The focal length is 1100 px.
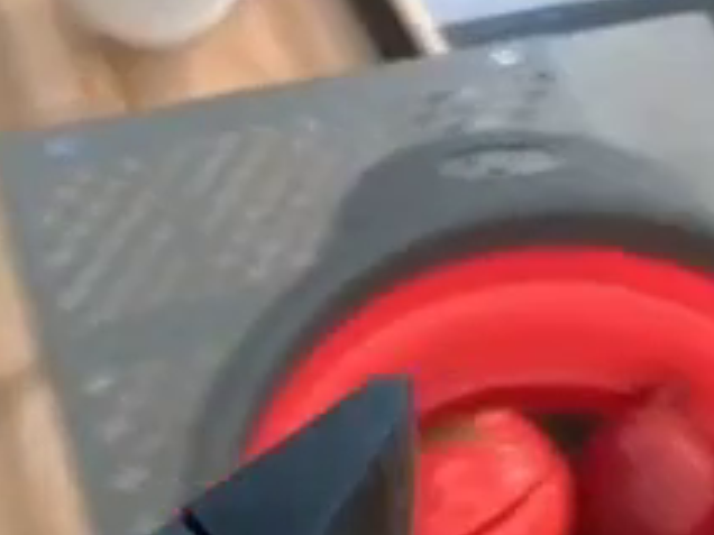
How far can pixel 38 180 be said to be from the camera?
377 mm

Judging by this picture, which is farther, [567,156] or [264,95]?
[264,95]

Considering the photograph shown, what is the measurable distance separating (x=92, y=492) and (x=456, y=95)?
0.197 metres

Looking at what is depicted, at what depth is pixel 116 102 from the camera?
0.582 meters

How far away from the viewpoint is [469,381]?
0.991 feet

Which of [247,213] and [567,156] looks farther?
[247,213]

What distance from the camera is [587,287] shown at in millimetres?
301

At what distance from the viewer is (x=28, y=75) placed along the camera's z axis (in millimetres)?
587

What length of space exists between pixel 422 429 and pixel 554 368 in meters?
0.045

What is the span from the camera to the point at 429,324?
29.4cm

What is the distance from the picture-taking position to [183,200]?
37.5 cm

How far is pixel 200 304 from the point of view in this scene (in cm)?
35.1

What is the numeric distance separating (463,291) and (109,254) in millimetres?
125

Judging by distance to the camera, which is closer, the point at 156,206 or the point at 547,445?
the point at 547,445

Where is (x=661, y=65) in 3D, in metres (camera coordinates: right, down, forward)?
(0.536, -0.355, 1.861)

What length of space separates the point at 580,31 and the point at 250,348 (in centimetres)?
174.5

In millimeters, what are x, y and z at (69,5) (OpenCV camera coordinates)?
(-152, -142, 616)

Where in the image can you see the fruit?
(500,503)
